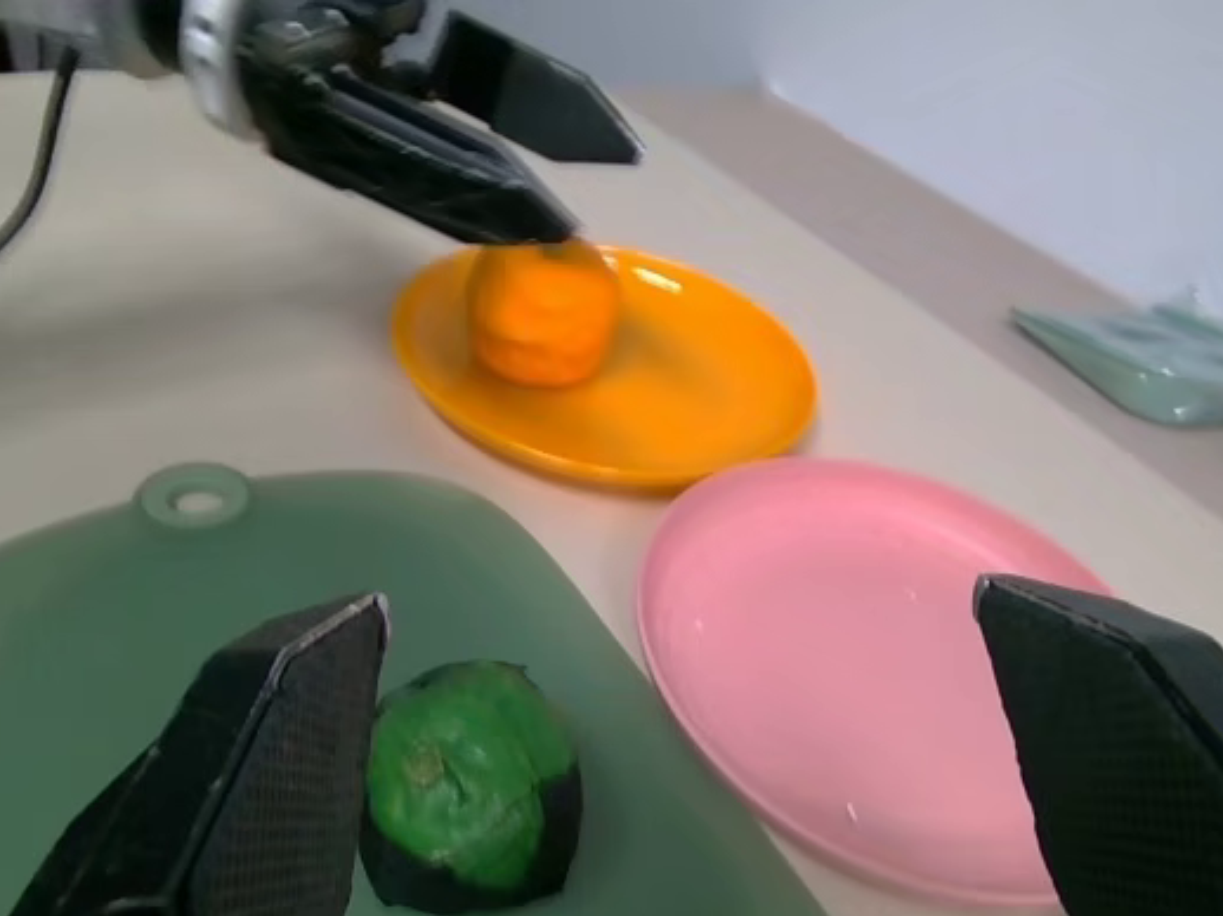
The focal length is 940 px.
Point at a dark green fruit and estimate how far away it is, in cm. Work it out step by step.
Position in the image: (475, 796)
Opposite edges: (472, 662), (472, 910)
Size in the image = 910 - 662 = 248 px
True size ≈ 5.7 cm
Depth = focal length · true size / size in the image = 940 · 5.7 / 248 = 21.6 cm
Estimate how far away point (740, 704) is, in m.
0.302
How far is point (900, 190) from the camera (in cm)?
72.3
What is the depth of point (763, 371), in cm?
45.3
